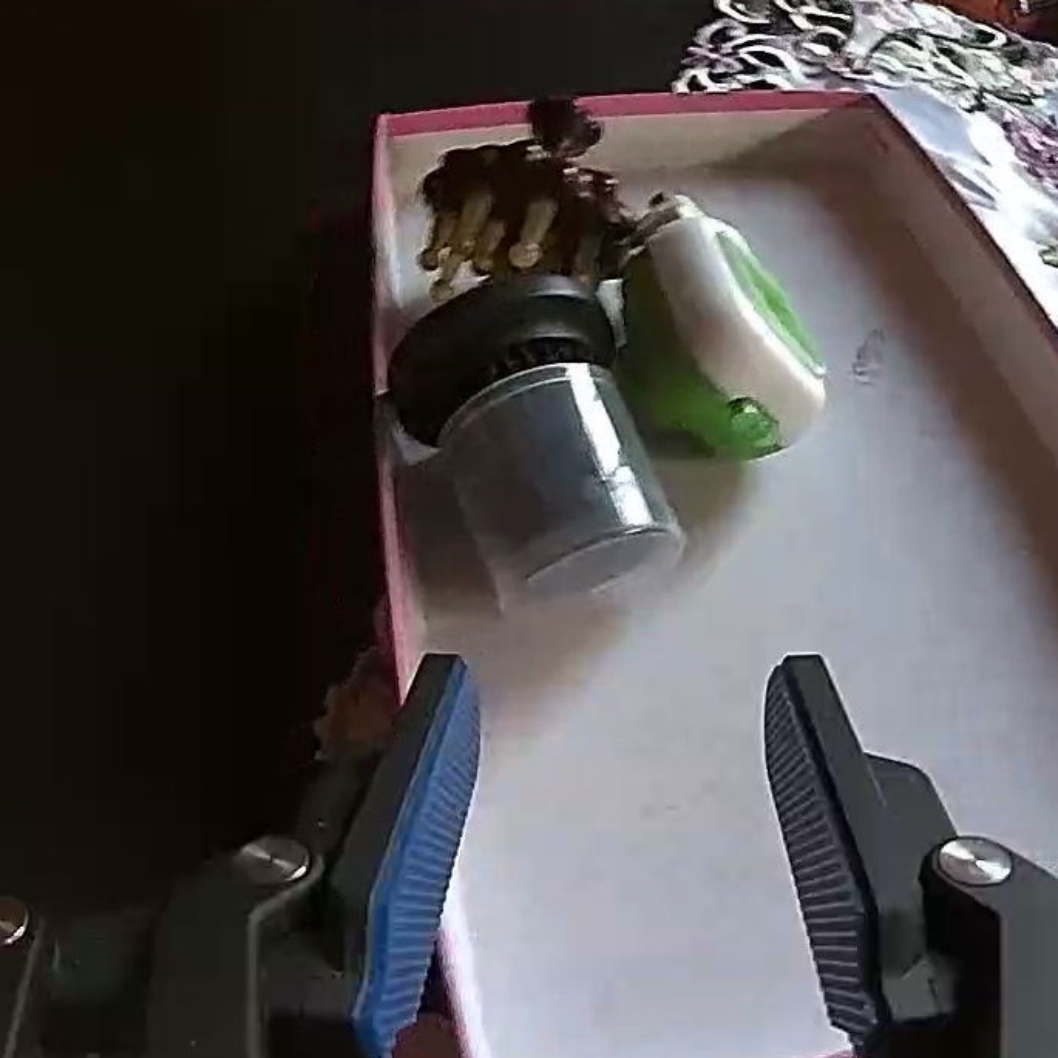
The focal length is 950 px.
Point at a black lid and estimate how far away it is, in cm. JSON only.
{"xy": [499, 328], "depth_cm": 20.9}
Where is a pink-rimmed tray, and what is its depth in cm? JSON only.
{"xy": [970, 536], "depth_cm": 24.1}
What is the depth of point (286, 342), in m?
0.271
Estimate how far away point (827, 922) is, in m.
0.081
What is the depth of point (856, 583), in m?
0.228
